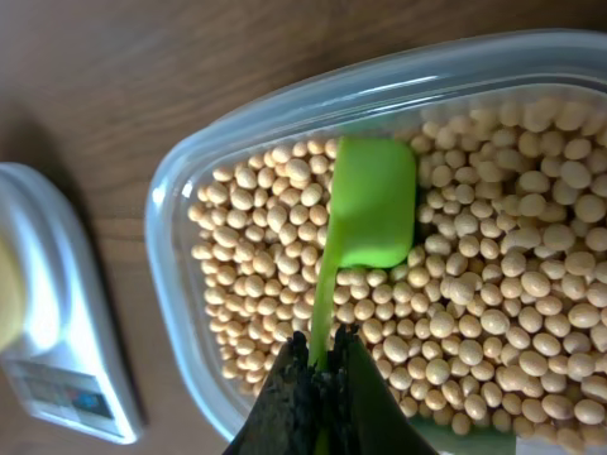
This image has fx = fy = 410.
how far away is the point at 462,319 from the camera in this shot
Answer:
Approximately 12.0 cm.
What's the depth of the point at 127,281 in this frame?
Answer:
I'd estimate 28.4 cm.
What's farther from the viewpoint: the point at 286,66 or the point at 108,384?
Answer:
The point at 108,384, by depth.
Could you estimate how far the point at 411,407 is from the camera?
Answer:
12.9 cm from the camera.
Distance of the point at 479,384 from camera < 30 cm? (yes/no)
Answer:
yes
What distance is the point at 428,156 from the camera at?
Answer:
11.9 cm, roughly.
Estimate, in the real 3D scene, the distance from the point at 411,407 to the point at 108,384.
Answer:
Close to 24.3 cm.
